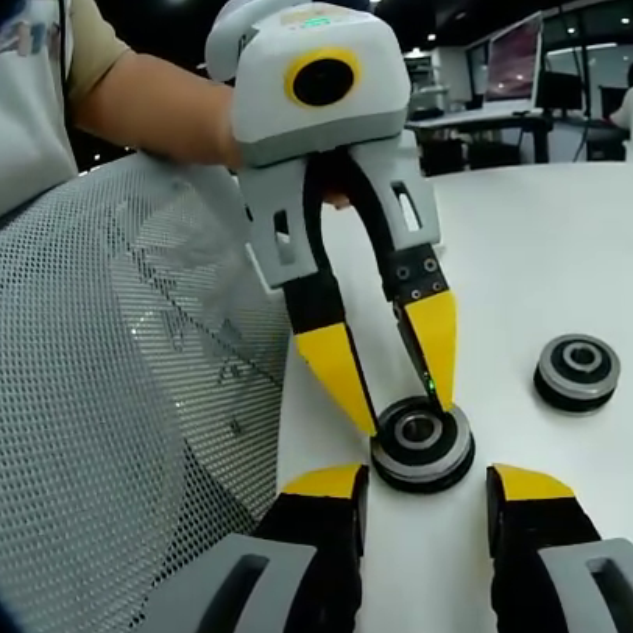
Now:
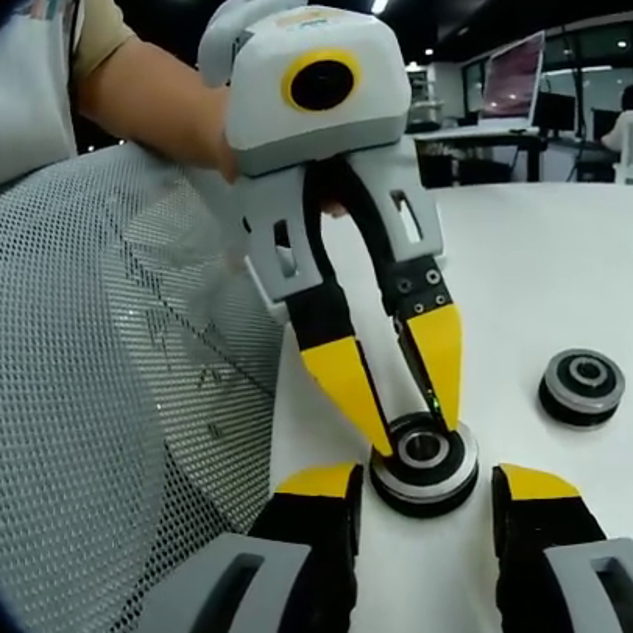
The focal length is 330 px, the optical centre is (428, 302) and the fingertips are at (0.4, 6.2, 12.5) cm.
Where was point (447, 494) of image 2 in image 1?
[441, 473]
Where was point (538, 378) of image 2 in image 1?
[534, 363]
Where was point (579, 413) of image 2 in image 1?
[573, 400]
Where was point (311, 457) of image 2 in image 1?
[314, 444]
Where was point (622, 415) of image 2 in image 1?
[618, 400]
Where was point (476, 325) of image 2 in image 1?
[472, 309]
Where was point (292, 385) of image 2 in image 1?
[295, 376]
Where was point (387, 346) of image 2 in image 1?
[387, 331]
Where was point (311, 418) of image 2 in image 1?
[312, 408]
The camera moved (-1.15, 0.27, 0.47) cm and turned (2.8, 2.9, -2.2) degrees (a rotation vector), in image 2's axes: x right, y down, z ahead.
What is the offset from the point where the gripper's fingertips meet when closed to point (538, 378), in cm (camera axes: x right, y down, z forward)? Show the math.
Match in image 1: (534, 363)
Lens distortion: small
Corrected for the turn = (534, 363) rotated by (-2.8, -2.9, 2.2) degrees = (514, 383)
Shift in x = 514 - 538 = -24 px
Pixels from centre = 514 - 428 = 86 px
Depth = (focal length * move right - pixels from centre * move ahead) / shift = (330 * (-1.15) - 86 * 0.47) / (-24) = (-379.5 - 40.42) / (-24) = -419.92 / (-24) = 17.5 cm
Right of the camera ≈ 6.2 cm
Down from the camera ≈ 4.2 cm
Offset = (right, down, depth) - fingertips = (6.2, 4.2, 17.5) - (0.4, 6.2, 12.5) = (5.8, -2.0, 5.0) cm
Between the fingers? no
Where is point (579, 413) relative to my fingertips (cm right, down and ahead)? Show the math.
Match in image 1: (573, 400)
Lens distortion: too large to triangulate
Estimated depth ≈ 13.3 cm
Right of the camera ≈ 6.8 cm
Down from the camera ≈ 5.1 cm
Offset = (right, down, depth) - fingertips = (6.8, 5.1, 13.3) - (0.4, 6.2, 12.5) = (6.4, -1.1, 0.8) cm
Between the fingers? no
